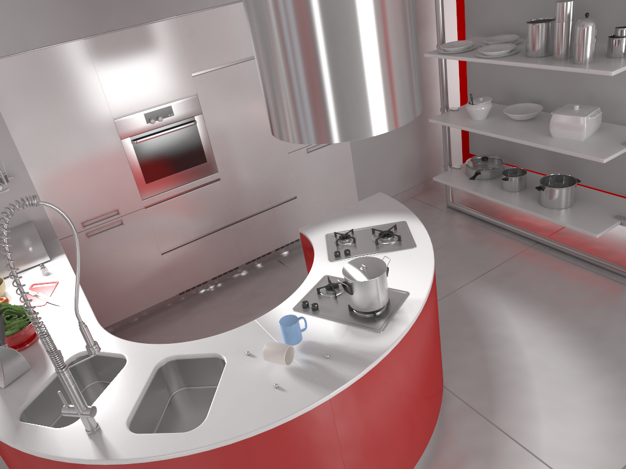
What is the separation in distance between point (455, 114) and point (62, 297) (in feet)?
10.2

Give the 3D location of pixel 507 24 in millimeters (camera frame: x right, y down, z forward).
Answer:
(1450, -1568, 4036)

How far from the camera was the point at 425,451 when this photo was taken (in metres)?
2.72

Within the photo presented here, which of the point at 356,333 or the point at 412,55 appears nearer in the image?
the point at 412,55

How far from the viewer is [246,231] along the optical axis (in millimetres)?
4381

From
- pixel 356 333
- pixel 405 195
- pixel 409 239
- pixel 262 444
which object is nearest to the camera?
pixel 262 444

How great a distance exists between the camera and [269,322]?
2408 millimetres

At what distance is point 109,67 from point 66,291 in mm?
1453

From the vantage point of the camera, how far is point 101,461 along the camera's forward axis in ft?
6.18

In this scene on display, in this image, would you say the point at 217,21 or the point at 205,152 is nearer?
the point at 217,21

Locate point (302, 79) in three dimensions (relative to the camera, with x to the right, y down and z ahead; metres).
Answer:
(-0.04, -0.55, 1.93)

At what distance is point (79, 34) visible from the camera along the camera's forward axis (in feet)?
10.8

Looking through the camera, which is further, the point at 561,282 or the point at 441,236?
the point at 441,236

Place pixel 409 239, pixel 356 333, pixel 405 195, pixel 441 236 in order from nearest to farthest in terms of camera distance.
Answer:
pixel 356 333
pixel 409 239
pixel 441 236
pixel 405 195

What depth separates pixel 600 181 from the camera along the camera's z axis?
12.8ft

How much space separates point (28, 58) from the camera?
10.5ft

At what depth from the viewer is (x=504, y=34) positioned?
4.09m

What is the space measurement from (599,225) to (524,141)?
0.72 metres

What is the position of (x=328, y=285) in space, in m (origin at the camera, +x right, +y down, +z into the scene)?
(0.07, 0.24, 2.52)

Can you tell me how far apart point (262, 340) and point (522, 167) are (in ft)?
10.0

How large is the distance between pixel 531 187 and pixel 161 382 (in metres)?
3.07

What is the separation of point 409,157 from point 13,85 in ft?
10.7

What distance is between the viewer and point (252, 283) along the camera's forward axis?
14.3 ft
